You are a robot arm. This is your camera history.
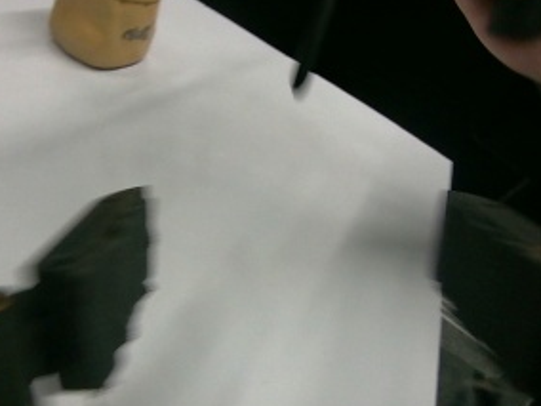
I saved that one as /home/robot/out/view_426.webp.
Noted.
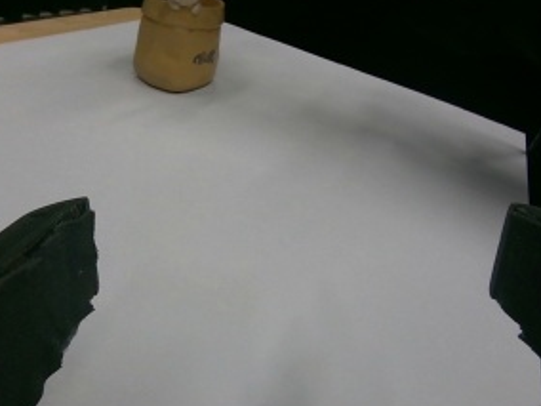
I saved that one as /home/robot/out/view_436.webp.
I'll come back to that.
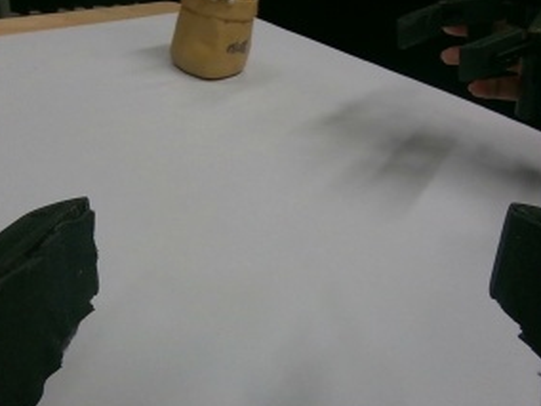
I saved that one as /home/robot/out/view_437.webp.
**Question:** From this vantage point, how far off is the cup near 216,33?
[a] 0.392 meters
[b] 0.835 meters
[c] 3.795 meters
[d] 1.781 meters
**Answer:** a

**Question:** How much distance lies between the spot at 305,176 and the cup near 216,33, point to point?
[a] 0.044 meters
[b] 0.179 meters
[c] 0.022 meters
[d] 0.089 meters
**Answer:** b

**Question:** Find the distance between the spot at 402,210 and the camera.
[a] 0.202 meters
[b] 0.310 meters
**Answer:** b

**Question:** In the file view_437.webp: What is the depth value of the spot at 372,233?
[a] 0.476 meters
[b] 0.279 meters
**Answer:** b

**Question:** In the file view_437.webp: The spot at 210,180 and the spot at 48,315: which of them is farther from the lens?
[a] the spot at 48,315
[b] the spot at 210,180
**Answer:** b

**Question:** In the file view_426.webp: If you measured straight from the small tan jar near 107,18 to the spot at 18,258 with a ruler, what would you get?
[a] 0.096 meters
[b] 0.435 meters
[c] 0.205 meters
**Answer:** c

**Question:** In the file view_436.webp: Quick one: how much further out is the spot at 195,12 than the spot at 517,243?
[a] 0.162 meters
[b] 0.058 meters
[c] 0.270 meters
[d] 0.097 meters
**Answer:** c

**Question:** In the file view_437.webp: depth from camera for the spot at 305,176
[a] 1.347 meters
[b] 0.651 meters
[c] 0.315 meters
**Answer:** c

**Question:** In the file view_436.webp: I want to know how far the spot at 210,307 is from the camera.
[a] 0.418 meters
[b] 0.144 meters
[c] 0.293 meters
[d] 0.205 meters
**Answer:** d

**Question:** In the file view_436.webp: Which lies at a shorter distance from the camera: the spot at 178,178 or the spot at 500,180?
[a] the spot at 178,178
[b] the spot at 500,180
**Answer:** a

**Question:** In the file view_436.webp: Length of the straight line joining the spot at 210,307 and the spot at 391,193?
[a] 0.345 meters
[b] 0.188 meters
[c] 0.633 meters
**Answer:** b

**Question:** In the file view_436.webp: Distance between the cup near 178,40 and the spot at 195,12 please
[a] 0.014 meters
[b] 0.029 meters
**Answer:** b

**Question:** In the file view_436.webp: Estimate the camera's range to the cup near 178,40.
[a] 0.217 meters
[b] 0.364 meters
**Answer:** b

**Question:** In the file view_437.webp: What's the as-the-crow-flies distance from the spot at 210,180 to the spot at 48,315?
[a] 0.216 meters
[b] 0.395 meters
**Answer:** a

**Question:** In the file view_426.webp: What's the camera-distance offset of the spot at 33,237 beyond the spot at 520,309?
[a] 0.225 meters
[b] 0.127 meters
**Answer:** b

